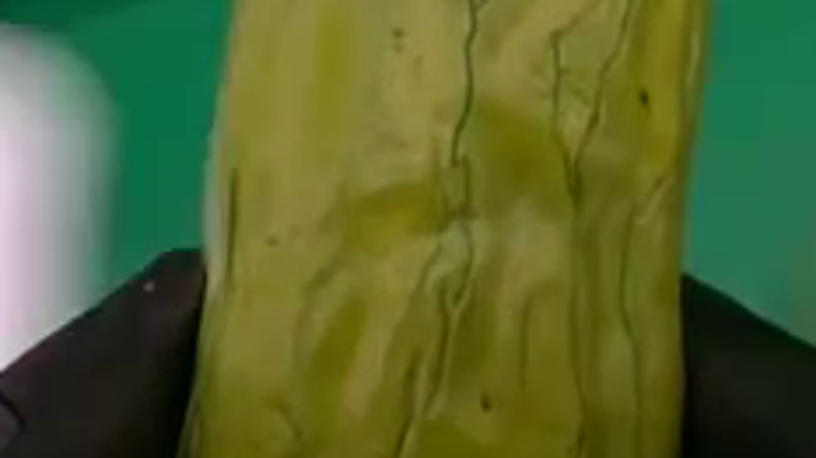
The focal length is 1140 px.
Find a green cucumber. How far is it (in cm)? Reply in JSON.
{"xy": [450, 134], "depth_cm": 7.8}
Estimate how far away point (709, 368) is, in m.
0.078
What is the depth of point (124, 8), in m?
0.328
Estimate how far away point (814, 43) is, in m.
0.328
